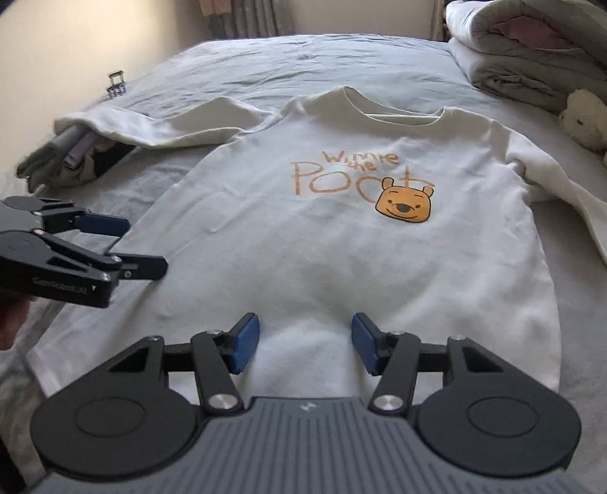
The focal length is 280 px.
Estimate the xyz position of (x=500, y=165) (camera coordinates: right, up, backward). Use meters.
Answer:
(0.206, 0.092, -0.237)

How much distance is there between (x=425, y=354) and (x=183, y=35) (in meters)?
2.735

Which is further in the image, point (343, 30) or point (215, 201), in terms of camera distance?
point (343, 30)

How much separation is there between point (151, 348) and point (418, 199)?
0.214 metres

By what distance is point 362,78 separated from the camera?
1.546 feet

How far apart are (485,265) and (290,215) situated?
14.8 centimetres

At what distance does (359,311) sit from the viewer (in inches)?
6.12

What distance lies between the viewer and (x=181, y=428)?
4.6 centimetres

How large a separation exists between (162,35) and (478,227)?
2544mm

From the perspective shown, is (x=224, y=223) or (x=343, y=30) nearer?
(x=224, y=223)

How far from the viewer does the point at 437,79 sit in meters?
0.457

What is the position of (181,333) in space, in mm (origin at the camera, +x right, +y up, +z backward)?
(-76, -49, -156)

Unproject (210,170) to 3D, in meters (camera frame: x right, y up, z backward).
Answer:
(-0.098, 0.085, -0.272)

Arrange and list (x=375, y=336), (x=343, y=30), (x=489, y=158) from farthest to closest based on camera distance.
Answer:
(x=343, y=30), (x=489, y=158), (x=375, y=336)

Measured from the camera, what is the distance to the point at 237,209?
0.227 meters

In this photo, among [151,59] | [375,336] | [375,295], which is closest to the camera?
[375,336]

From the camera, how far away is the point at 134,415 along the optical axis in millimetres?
46

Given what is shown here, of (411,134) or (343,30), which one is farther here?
(343,30)

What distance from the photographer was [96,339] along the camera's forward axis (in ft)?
0.514

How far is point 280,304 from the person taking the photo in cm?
16.4

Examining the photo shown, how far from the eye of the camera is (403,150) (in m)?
0.273

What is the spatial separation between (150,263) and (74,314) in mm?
93

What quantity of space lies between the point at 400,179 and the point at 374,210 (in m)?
0.053
